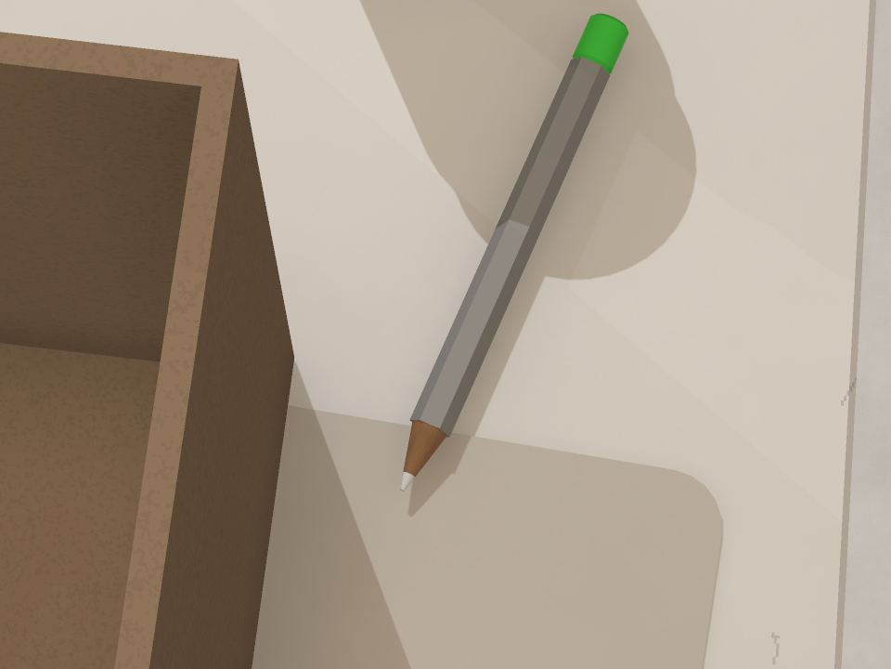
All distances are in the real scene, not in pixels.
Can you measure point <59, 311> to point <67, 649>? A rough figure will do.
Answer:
Approx. 0.09 m
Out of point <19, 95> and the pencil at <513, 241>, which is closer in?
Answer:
Point <19, 95>
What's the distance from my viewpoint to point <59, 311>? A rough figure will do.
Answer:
Approx. 0.71 m
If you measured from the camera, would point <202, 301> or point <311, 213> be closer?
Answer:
Point <202, 301>
